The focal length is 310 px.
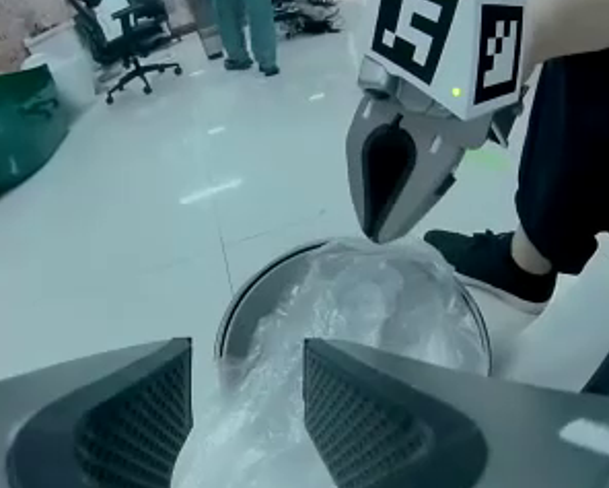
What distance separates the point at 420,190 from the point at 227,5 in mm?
2013

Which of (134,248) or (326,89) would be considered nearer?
(134,248)

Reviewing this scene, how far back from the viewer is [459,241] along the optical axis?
2.037 ft

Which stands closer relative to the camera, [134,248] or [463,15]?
[463,15]

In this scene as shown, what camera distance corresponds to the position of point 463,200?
796 mm

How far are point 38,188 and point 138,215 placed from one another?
2.748 ft

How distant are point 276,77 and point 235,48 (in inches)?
17.88

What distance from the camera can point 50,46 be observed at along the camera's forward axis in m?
1.934

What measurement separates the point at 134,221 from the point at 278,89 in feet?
3.390

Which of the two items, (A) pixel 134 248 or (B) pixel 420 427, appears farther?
(A) pixel 134 248

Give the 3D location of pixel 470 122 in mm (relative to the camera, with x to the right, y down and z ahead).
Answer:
(102, -69, 173)

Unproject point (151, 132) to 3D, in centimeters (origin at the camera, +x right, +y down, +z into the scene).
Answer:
(-77.6, -56.2, 138.8)

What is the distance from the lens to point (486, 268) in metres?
0.573

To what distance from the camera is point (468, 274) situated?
0.605 m

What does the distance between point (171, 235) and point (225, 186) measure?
9.71 inches

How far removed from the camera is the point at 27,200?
1127 mm

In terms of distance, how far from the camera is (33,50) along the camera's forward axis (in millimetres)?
1886

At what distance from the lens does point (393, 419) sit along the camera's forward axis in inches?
2.83

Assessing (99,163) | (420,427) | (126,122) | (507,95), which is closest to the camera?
(420,427)

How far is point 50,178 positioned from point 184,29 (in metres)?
3.775

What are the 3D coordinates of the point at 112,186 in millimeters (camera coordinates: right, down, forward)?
(-773, -219, 1085)

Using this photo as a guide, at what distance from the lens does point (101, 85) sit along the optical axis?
7.642 feet

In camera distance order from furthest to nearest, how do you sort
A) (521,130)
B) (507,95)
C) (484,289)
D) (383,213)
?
(521,130) > (484,289) > (383,213) > (507,95)
